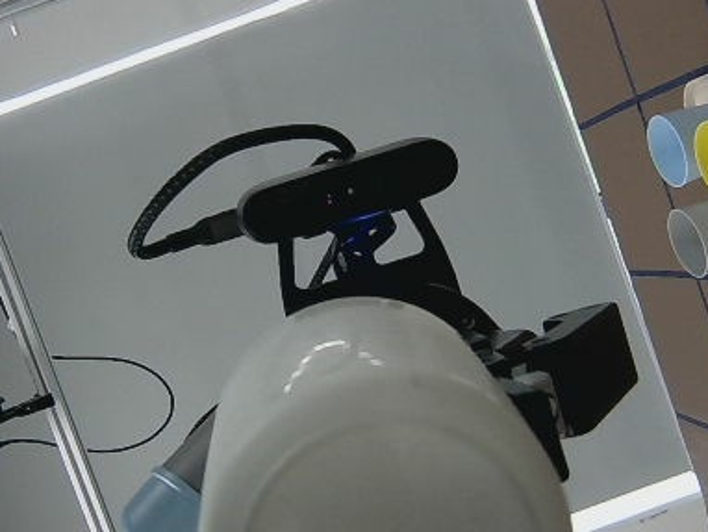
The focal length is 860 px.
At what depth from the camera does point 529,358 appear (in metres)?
0.26

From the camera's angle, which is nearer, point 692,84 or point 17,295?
point 692,84

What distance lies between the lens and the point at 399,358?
155mm

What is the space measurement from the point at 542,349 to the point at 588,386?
0.70 inches

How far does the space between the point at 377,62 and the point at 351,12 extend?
6.25 inches

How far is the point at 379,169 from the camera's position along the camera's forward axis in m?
0.34

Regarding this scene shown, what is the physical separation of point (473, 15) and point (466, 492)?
2.48 metres

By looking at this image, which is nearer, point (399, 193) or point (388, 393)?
point (388, 393)

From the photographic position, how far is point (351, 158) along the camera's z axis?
33.7 centimetres

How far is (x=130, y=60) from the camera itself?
2.46 metres

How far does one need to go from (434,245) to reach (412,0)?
226.4 cm

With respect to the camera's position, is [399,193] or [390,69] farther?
[390,69]

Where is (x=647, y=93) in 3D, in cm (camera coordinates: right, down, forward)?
(36.5, -21.4, 109.8)

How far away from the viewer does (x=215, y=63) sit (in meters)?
2.47

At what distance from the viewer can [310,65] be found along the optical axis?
2483 millimetres

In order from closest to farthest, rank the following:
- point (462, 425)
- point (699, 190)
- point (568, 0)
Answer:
point (462, 425) → point (699, 190) → point (568, 0)

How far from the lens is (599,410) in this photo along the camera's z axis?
0.856 feet

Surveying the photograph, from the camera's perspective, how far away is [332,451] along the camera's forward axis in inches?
5.72

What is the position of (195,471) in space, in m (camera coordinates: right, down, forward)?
(-0.081, 0.105, 0.432)

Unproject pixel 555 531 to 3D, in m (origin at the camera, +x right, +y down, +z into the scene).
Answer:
(0.034, 0.045, 0.146)

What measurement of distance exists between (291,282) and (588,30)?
97.2 cm

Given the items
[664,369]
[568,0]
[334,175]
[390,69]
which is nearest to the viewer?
[334,175]
